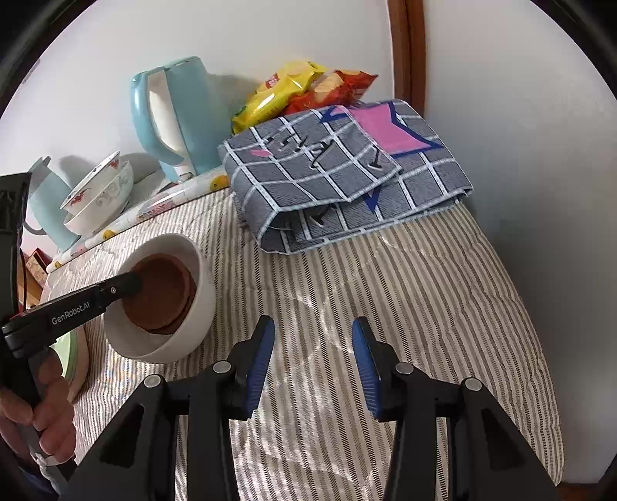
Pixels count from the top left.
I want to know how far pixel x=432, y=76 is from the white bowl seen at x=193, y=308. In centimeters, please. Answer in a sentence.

Between pixel x=432, y=76 and the white bowl seen at x=193, y=308, the distance is 53.5 cm.

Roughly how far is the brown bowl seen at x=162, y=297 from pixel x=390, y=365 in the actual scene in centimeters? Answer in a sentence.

The distance separating the brown bowl seen at x=162, y=297 and pixel x=390, y=365 is roughly 18.4 cm.

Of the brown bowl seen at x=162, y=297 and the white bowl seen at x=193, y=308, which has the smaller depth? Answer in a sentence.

In the depth comparison of the brown bowl seen at x=162, y=297 and the white bowl seen at x=193, y=308, the closer one is the white bowl.

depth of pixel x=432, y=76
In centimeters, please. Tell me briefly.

The camera's distance to pixel x=432, y=76 comes out to 31.4 cm.

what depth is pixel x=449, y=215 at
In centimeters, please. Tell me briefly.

The camera sees pixel x=449, y=215 at a depth of 23.8 cm.

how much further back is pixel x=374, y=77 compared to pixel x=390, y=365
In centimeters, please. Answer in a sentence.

The front-to-back separation from pixel x=390, y=365 back to pixel x=374, y=77 is 19.9 cm.

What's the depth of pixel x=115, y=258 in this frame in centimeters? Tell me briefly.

The camera is separated from pixel x=115, y=258 by 28.5 cm.

